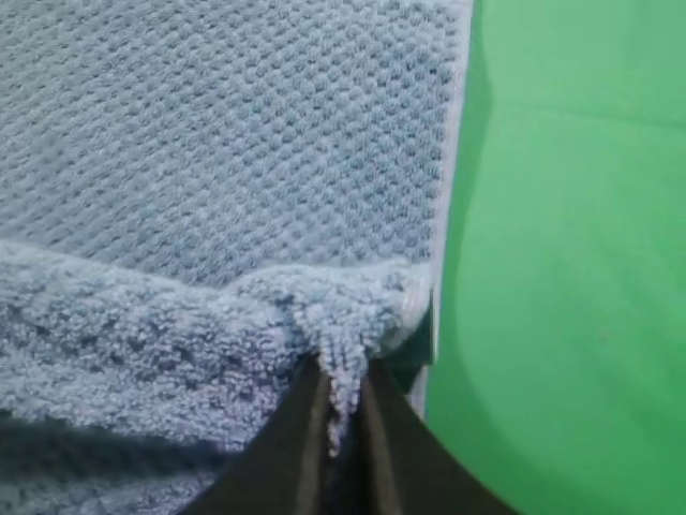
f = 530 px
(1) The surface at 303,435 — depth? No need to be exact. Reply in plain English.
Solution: The surface at 303,435 appears at a camera distance of 85 millimeters.
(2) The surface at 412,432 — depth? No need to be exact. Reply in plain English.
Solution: The surface at 412,432 appears at a camera distance of 85 millimeters.
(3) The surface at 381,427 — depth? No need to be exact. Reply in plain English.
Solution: The surface at 381,427 appears at a camera distance of 87 millimeters.
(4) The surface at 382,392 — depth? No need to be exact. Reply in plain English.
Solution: The surface at 382,392 appears at a camera distance of 98 millimeters.
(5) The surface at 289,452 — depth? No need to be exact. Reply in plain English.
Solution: The surface at 289,452 appears at a camera distance of 79 millimeters.
